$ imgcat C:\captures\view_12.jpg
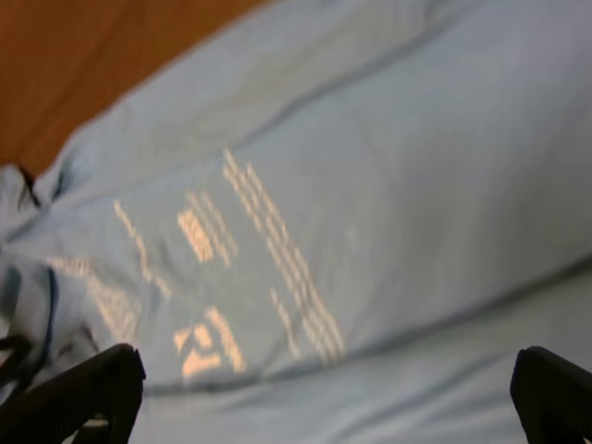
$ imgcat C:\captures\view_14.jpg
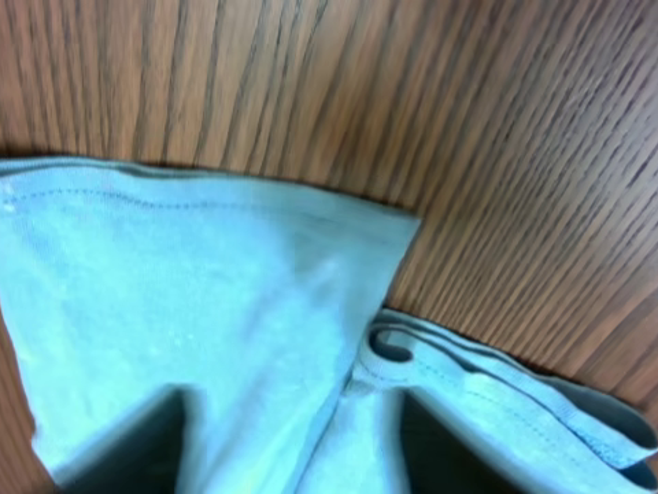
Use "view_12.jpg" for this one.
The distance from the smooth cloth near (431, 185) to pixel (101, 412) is 0.205 metres.
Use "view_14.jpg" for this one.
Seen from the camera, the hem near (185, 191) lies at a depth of 0.136 metres.
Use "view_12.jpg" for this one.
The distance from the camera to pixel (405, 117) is 0.237 metres.
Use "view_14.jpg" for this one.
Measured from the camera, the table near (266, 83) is 0.116 metres away.
